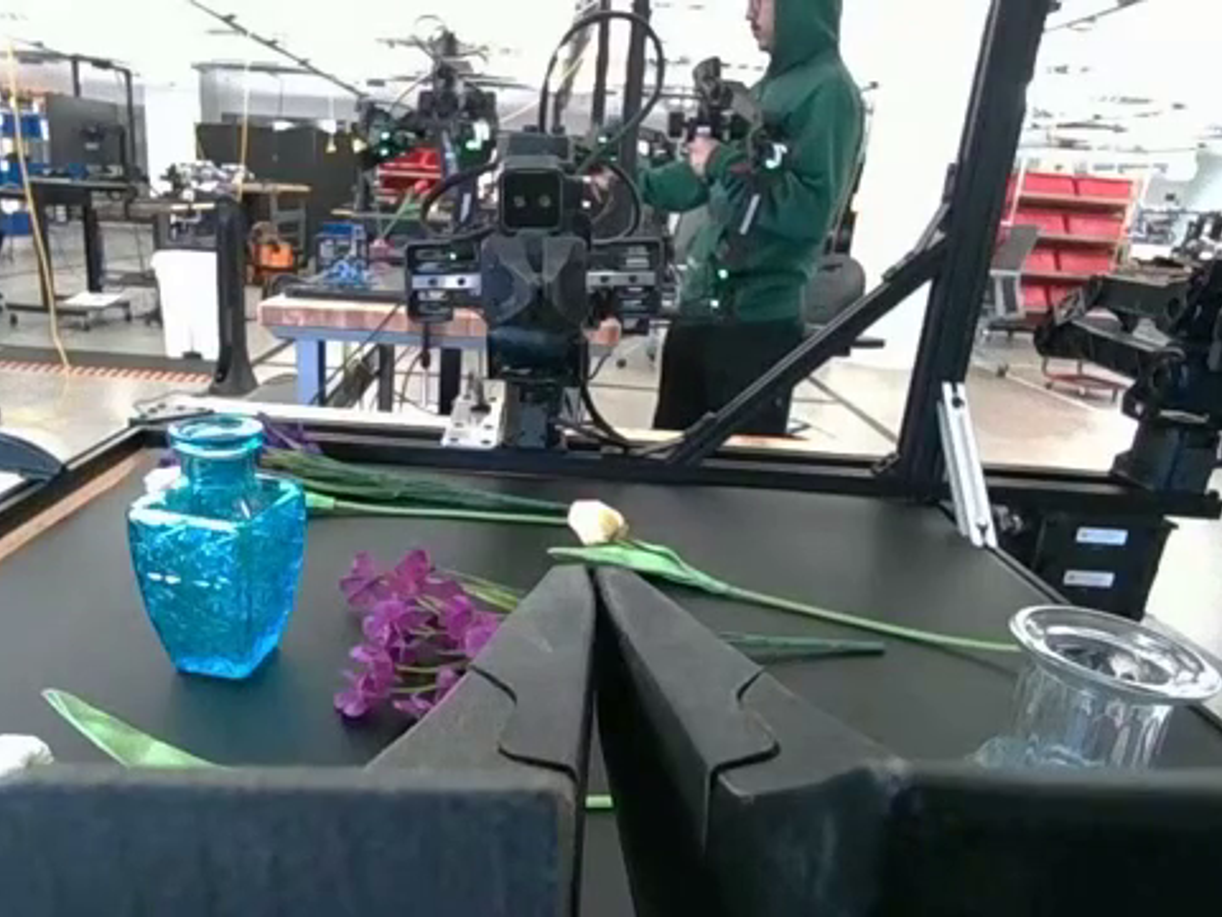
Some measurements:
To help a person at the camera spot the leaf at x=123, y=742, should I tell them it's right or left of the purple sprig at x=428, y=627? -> left
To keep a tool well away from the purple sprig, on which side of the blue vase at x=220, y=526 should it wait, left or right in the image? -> left
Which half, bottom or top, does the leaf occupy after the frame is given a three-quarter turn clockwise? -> bottom
